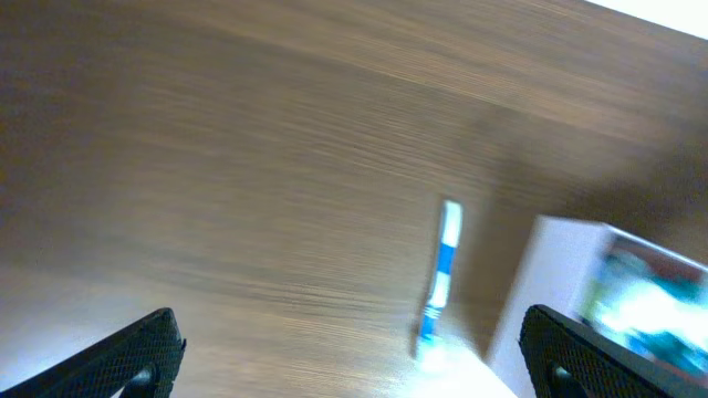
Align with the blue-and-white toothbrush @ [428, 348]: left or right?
right
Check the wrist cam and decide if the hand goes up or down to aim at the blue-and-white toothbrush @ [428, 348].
down
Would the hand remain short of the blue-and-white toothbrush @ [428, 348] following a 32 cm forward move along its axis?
No.
